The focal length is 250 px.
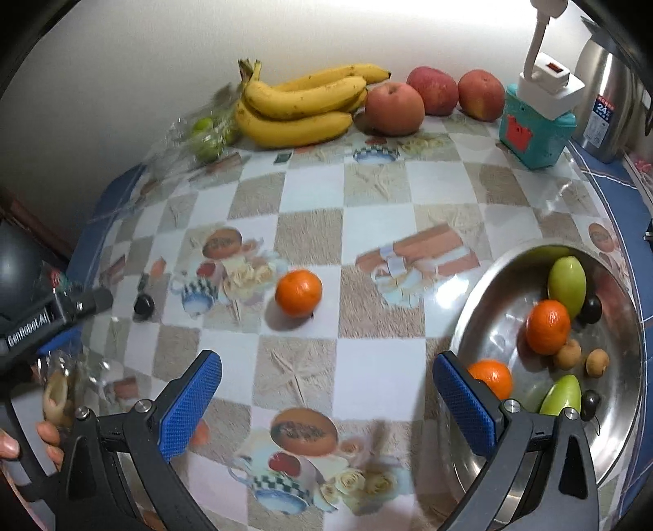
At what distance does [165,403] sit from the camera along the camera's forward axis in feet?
0.21

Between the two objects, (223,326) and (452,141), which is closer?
(223,326)

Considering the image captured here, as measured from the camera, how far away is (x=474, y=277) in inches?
7.00

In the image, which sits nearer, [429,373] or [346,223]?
[429,373]

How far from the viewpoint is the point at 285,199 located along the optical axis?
0.832ft

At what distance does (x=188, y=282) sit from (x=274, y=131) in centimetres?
21.1

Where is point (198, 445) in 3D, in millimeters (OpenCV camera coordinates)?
(-116, 150, 172)

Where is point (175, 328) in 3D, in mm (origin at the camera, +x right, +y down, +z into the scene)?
(-157, 50, 227)

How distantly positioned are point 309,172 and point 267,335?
7.04 inches

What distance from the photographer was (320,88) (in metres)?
0.23

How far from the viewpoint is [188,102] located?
1.111ft

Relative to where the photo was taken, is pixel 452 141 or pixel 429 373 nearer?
pixel 429 373

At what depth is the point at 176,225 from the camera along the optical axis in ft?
0.95

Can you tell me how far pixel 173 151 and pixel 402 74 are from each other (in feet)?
1.23

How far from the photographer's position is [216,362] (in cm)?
10.1

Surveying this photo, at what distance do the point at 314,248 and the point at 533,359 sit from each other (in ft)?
0.70

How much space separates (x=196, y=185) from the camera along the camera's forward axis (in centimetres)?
31.2

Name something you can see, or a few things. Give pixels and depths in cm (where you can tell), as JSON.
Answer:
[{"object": "white plug block", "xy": [549, 94]}, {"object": "steel kettle", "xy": [608, 102]}, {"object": "black fruit", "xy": [144, 304], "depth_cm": 23.0}, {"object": "round shiny steel bowl", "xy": [482, 294], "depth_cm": 14.2}]
